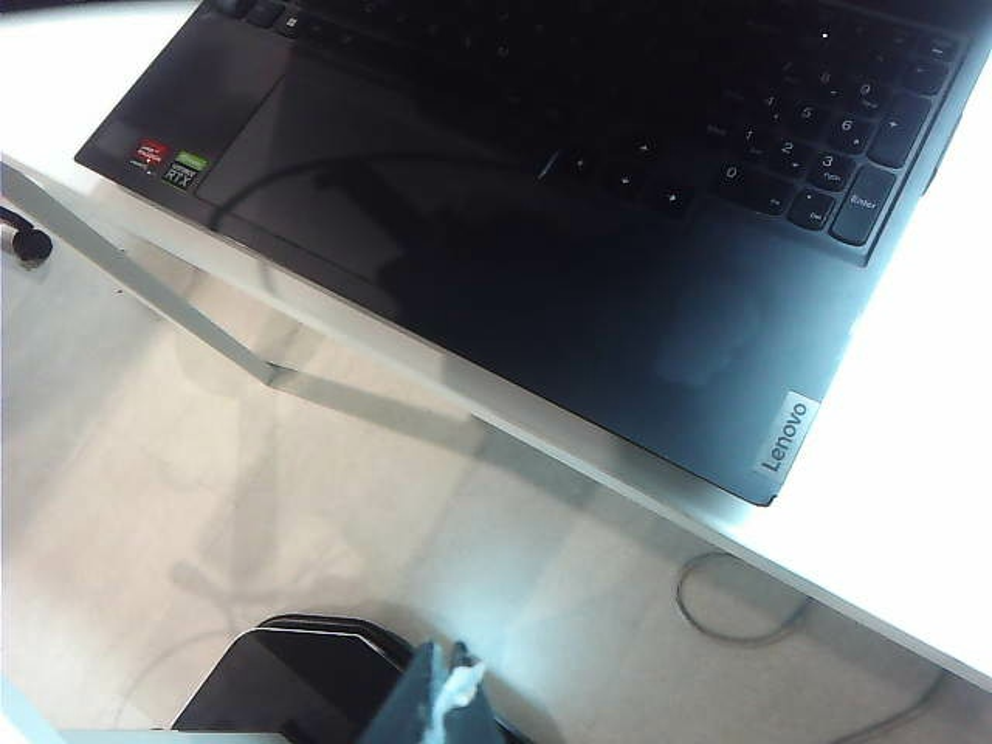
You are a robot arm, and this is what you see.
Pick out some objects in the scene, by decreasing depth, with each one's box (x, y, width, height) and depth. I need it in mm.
1. gray cable: [676, 552, 274, 192], 902 mm
2. black laptop: [78, 0, 914, 505], 278 mm

